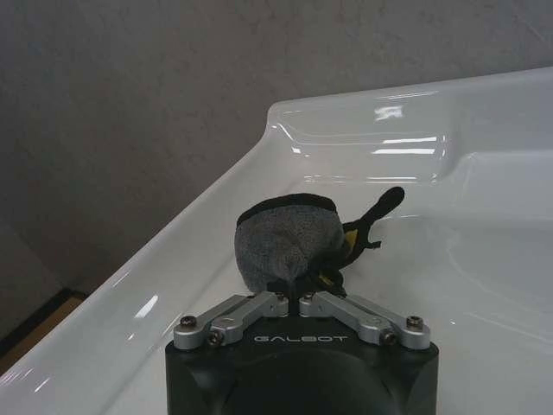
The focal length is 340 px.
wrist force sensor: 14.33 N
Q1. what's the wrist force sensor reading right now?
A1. 14.33 N

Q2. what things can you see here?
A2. a robot gripper, a grey fuzzy cloth item with black trim, a glossy white basin or tub and a grey wall.

Q3. depth of the towel at [287, 245]
Give it in m. Format: JSON
A3. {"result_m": 0.20}

Q4. Which one is farther, camera-wise: the spot at pixel [160, 328] or the washbasin at [363, 130]? Format: JSON
A4. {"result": "washbasin at [363, 130]"}

Q5. Which is closer to the camera if you compare the spot at pixel [18, 284] and the spot at pixel [417, 181]? Format: JSON
A5. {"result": "spot at pixel [417, 181]"}

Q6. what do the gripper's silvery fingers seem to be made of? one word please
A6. metal

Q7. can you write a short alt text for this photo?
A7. a robot gripper reaches toward a soft grey item lying on a shiny white surface.

